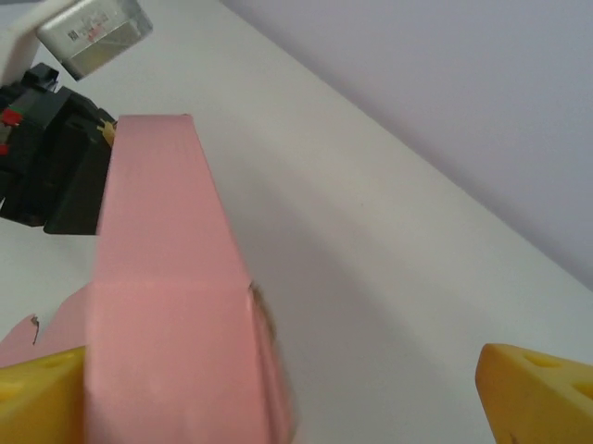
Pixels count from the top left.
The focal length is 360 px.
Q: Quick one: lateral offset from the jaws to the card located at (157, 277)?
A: 3.6 centimetres to the left.
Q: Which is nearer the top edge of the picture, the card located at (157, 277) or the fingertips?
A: The card located at (157, 277).
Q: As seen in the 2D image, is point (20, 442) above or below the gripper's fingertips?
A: Below.
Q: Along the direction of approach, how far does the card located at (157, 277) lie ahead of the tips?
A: Roughly 0.6 centimetres.
